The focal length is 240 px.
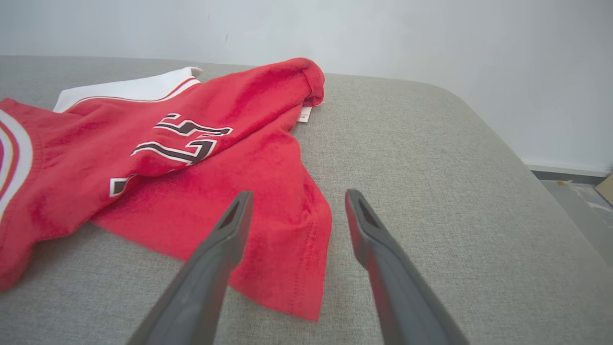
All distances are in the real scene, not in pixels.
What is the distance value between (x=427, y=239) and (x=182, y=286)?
0.583ft

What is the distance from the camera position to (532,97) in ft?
1.865

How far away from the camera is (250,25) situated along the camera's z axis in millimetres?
496

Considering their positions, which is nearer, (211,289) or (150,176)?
(211,289)

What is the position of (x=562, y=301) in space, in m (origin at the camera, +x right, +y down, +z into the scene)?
(0.188, 0.081, 0.161)

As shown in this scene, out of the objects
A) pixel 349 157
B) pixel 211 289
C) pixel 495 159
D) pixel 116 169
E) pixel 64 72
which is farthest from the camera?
pixel 64 72

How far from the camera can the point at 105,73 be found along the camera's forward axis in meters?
0.314

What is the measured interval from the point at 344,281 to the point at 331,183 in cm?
8.7

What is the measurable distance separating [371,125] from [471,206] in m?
0.140

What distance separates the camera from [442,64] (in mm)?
535

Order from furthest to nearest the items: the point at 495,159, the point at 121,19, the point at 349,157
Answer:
1. the point at 121,19
2. the point at 495,159
3. the point at 349,157

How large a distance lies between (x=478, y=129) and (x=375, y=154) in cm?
19.9

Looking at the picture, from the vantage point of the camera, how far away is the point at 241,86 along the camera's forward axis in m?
0.238

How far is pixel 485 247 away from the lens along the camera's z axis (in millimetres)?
186

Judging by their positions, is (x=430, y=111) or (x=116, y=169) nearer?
(x=116, y=169)

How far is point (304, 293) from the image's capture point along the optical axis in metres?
0.146

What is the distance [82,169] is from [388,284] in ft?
0.714

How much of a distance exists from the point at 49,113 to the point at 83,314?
19.5cm

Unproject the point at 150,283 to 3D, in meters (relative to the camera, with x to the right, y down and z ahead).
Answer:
(-0.100, 0.059, 0.144)

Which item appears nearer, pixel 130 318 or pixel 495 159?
pixel 130 318

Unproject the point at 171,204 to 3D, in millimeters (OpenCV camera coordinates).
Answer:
(-106, 10, 180)

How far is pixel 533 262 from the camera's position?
0.182 m

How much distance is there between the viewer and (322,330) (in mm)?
137
